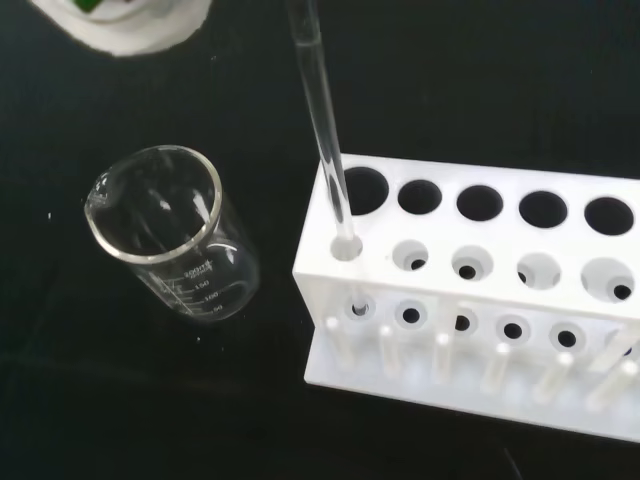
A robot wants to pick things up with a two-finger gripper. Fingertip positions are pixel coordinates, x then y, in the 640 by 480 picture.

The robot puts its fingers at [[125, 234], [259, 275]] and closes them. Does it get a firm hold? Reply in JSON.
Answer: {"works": false, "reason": "finger_hits_object"}

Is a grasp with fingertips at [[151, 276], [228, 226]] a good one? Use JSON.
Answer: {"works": false, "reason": "too_narrow"}

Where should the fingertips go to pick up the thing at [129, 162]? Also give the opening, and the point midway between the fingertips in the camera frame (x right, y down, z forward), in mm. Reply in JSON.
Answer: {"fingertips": [[105, 278], [244, 182]], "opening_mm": 89, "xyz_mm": [-79, -6, 331]}

